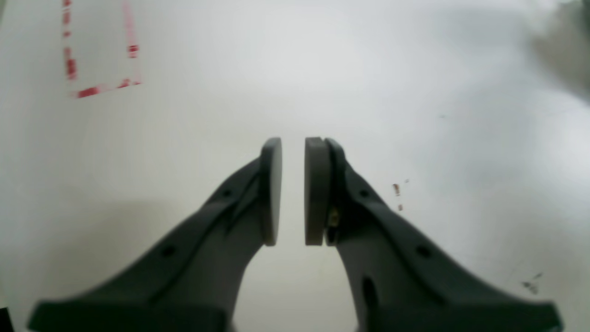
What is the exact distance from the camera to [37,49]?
0.948 feet

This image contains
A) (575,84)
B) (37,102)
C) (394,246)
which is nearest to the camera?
(394,246)

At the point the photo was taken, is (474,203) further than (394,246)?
Yes

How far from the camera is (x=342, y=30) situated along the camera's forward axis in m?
0.236

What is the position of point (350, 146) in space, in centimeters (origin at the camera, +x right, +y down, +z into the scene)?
(4.4, -2.0, 22.1)

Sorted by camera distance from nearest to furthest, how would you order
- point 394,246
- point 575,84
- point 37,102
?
point 394,246 < point 575,84 < point 37,102

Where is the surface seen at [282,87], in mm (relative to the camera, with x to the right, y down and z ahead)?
(-16, -77, 238)

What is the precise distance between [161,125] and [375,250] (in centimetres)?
25.2

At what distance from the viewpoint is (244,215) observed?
84 millimetres

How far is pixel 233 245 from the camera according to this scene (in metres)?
0.082

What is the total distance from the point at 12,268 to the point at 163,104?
232 millimetres

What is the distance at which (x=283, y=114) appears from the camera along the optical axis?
0.770ft

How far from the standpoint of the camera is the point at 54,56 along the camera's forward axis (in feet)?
0.932

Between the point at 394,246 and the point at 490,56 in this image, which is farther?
the point at 490,56

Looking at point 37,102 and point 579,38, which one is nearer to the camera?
point 579,38

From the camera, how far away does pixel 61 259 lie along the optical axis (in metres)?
0.247

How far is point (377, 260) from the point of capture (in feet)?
0.233

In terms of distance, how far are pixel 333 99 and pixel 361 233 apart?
0.171 meters

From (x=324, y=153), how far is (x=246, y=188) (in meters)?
0.033

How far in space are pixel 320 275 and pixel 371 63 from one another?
19.3cm

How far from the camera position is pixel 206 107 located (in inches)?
9.78

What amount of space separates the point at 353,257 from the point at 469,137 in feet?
0.590

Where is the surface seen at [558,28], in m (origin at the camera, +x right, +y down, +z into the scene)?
(0.217, -0.118, 0.205)
